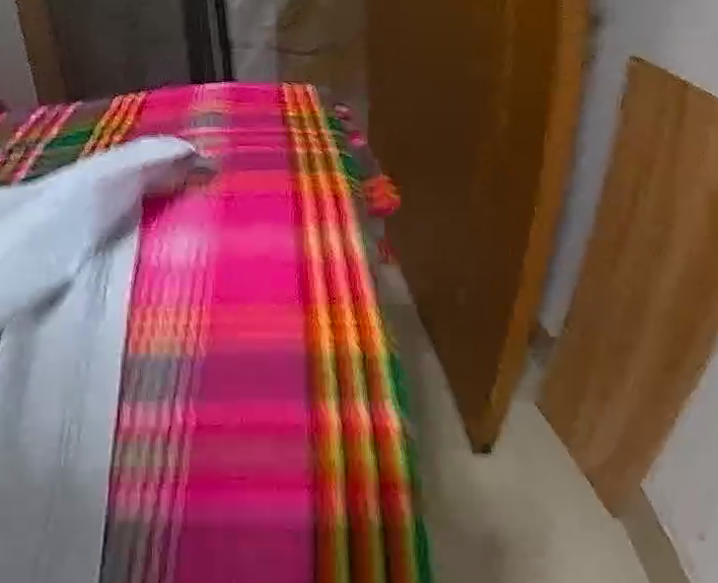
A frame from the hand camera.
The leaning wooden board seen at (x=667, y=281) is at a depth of 0.869 m.
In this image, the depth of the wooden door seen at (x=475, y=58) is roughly 0.973 m.
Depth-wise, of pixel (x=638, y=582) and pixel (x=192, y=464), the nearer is pixel (x=192, y=464).
